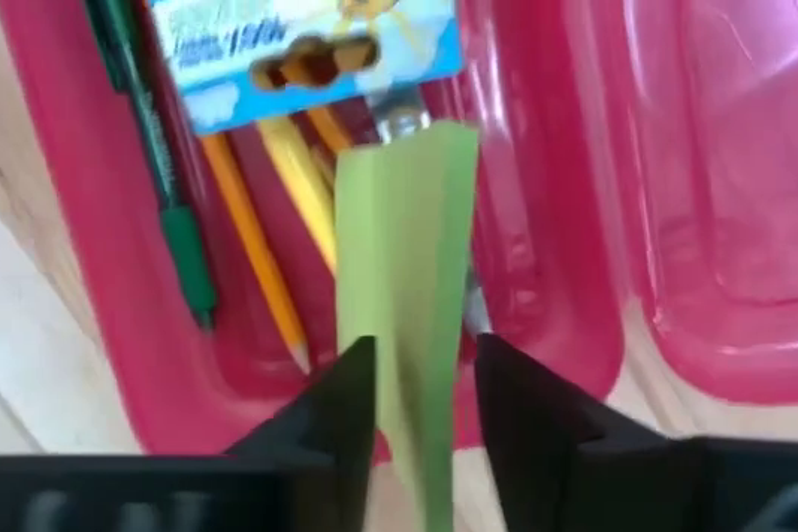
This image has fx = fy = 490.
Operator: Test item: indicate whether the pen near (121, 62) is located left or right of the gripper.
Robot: Left, as far as I can tell.
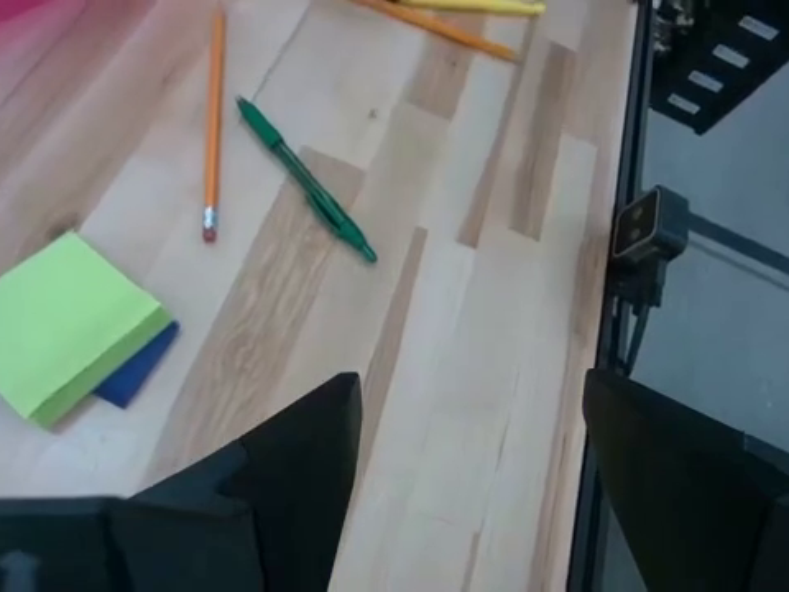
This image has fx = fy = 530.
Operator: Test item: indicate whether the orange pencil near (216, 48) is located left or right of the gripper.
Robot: Left, as far as I can tell.
